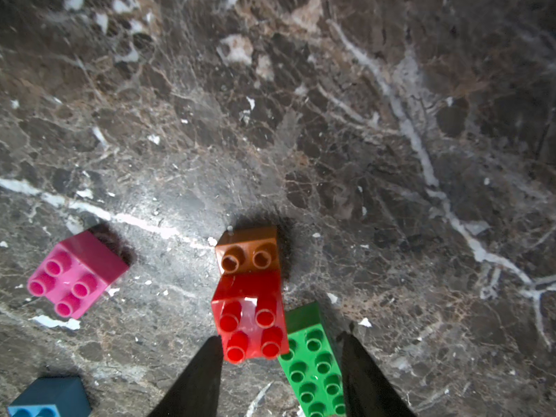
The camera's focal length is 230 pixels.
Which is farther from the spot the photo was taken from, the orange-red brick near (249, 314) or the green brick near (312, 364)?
The green brick.

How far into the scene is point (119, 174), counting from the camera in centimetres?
Approx. 12.9 cm.

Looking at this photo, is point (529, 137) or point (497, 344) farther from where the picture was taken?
Point (497, 344).

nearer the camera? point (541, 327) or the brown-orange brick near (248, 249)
The brown-orange brick near (248, 249).

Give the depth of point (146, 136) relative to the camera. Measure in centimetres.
Approx. 12.4 cm.

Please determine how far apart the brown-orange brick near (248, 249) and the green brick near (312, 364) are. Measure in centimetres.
Approx. 7.6 cm.

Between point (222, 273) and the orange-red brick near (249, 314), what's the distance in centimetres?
Approx. 2.6 cm.

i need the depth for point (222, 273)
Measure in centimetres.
Approx. 12.1 cm.

